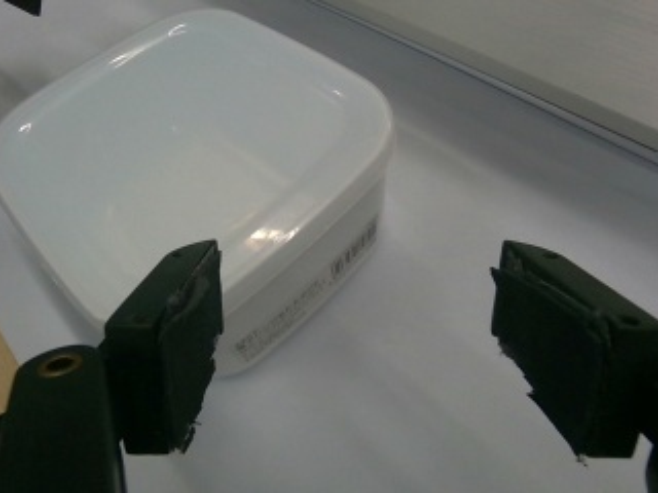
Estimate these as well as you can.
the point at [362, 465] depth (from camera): 14.9 cm
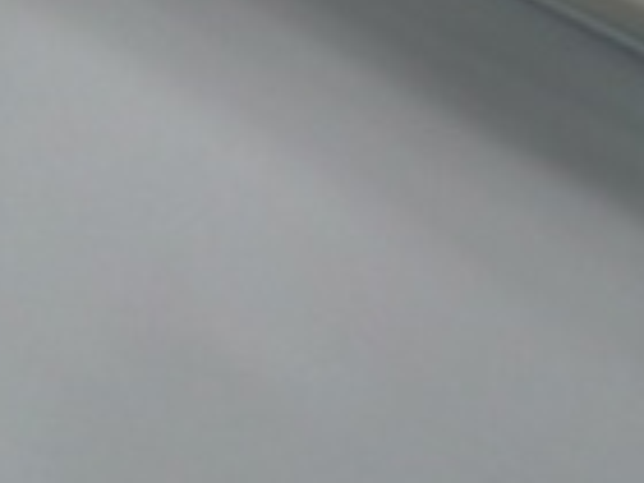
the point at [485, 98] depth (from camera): 25.1 cm
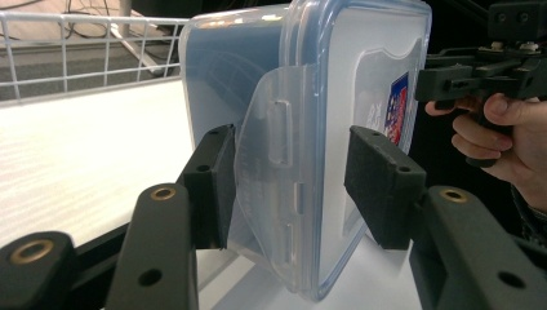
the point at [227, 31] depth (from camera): 12.4 cm
